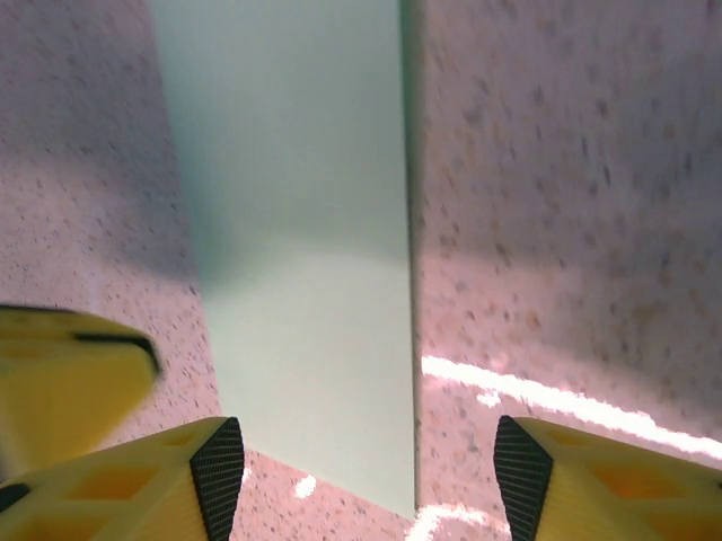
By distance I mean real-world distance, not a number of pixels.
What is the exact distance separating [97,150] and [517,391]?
0.676 ft

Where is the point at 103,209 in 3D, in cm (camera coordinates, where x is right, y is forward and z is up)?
(-12.7, 21.4, 3.2)

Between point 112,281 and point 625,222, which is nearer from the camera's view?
point 625,222

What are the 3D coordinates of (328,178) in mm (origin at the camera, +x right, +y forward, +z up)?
(-10, 134, 29)

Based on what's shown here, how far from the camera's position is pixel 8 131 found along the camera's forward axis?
0.25 m

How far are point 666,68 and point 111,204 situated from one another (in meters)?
0.22

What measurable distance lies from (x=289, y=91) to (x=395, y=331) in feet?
0.26

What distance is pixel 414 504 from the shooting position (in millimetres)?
150

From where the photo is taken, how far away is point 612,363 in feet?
0.34

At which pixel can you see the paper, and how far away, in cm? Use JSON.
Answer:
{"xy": [305, 247], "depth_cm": 14.7}

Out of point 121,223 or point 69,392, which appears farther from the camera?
point 121,223

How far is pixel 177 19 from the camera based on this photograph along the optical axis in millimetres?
153

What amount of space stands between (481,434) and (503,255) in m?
0.05

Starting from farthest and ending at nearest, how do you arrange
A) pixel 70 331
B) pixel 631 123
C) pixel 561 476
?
pixel 70 331 > pixel 631 123 > pixel 561 476

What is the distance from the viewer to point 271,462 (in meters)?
0.19

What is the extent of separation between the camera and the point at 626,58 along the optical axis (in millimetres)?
86

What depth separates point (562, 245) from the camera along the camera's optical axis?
0.336 ft

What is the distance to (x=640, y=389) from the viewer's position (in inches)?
3.97
